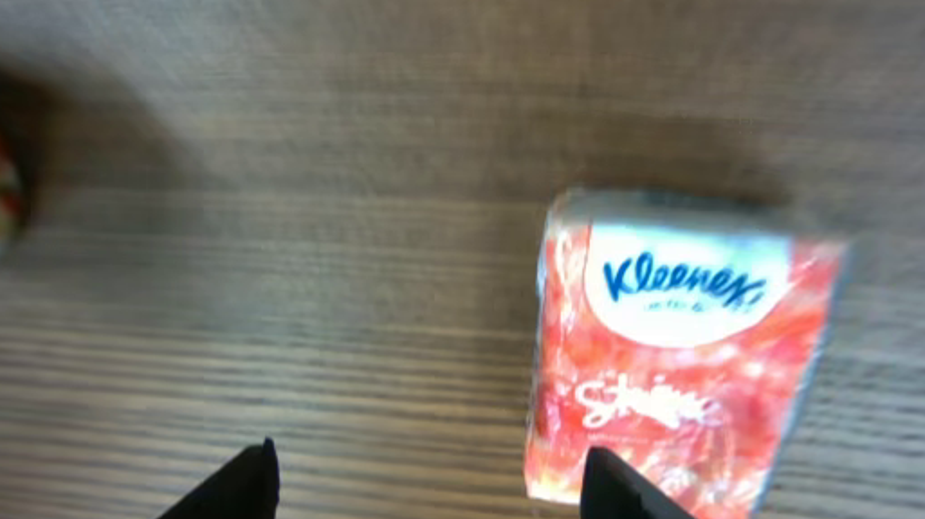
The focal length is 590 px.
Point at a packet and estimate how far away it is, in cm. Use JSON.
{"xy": [689, 287], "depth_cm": 11.1}
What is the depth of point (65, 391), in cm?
19.3
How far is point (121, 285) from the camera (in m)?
0.170
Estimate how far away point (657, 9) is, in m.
0.116
